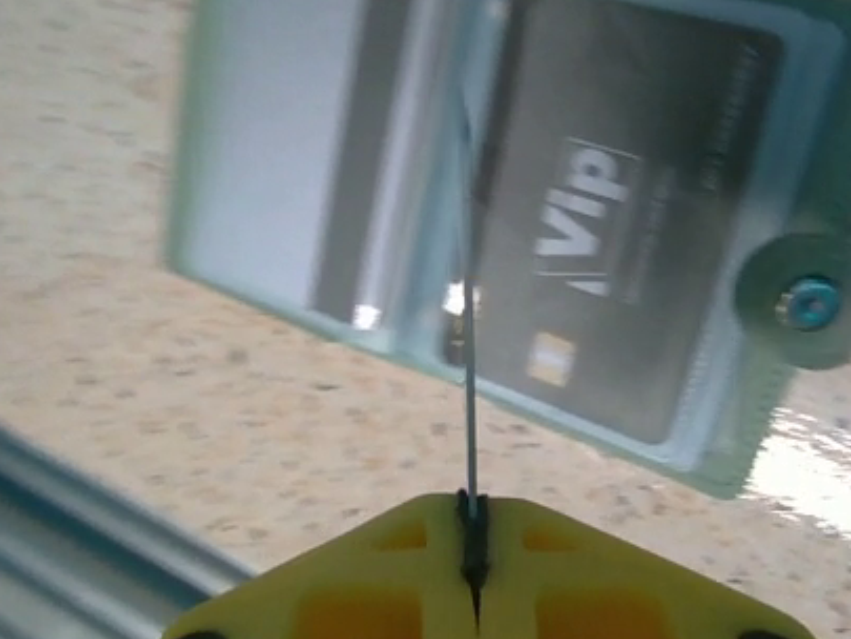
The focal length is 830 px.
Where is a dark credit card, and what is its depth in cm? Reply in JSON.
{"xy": [629, 108], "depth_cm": 16.0}
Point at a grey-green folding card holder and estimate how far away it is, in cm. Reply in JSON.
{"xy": [671, 118], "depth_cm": 15.7}
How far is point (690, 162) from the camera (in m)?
0.16
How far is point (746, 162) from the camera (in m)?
0.15
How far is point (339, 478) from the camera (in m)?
0.22
